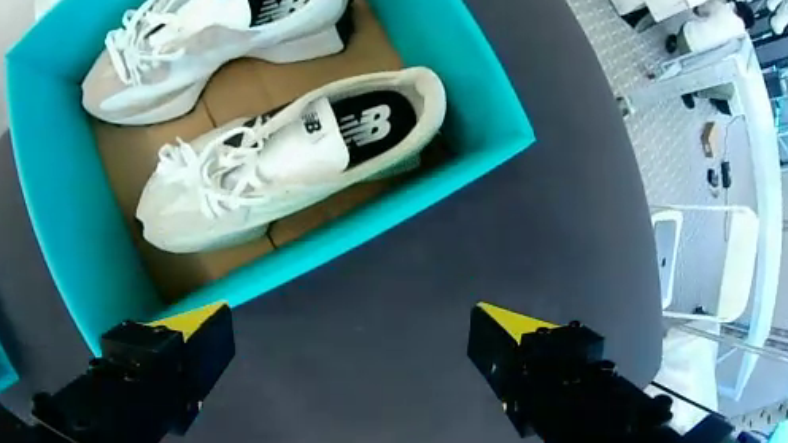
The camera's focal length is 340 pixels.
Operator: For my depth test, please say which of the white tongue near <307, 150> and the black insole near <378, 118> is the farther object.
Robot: The black insole.
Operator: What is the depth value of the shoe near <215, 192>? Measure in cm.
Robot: 22.9 cm.
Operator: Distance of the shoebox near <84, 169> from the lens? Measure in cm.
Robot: 26.2 cm.
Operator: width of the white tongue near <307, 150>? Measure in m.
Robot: 0.059 m.
